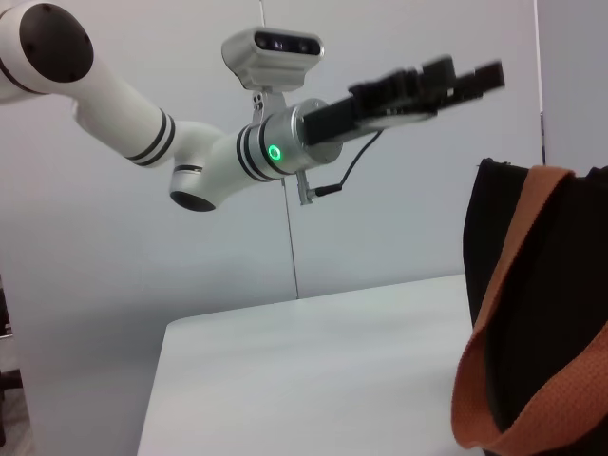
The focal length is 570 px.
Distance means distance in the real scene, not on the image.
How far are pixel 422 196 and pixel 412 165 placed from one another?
0.170ft

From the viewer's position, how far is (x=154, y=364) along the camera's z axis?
874 mm

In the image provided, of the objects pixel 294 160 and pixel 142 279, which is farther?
pixel 142 279

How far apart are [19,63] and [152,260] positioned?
17.16 inches

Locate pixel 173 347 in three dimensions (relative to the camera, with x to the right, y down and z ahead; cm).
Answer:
(-18.4, 15.8, 77.6)

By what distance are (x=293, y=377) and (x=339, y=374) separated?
0.053 m

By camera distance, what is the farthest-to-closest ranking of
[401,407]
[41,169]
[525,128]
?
1. [525,128]
2. [41,169]
3. [401,407]

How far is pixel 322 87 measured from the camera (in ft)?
2.850

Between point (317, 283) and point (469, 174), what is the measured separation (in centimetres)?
30.5

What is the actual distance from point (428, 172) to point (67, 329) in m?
0.596

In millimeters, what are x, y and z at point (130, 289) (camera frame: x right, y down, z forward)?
(-265, 88, 851)

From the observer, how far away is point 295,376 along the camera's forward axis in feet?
2.137

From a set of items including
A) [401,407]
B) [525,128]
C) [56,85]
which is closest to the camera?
[56,85]

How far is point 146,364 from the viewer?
2.858ft

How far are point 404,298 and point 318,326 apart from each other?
0.157 metres

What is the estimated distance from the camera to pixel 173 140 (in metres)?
0.580

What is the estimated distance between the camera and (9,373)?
2103mm

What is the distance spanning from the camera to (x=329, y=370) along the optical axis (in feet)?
2.163

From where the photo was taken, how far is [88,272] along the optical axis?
836mm

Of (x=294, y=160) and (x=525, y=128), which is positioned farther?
(x=525, y=128)

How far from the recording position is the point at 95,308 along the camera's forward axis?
33.25 inches

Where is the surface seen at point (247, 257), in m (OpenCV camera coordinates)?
(-0.097, 0.044, 0.880)

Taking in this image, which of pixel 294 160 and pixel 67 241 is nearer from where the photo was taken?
pixel 294 160
